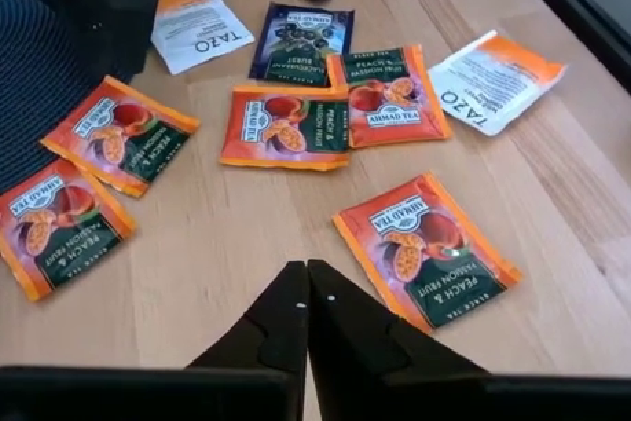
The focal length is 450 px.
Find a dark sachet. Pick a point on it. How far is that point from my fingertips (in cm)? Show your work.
Where the fingertips would meet: at (298, 282), depth ≈ 11.0 cm
Dark sachet: at (305, 33), depth ≈ 32.0 cm
Forward = object depth − fingertip depth = 32.0 − 11.0 = 21.0 cm
Right of the fingertips ≈ 2.5 cm
Down from the fingertips ≈ -14.3 cm
Straight-line distance = √(forward² + right² + down²) = √(21.0² + 2.5² + (-14.3)²) = 25.5 cm
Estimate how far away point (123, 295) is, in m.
0.229
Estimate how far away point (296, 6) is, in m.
0.336
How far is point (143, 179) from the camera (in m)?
0.264
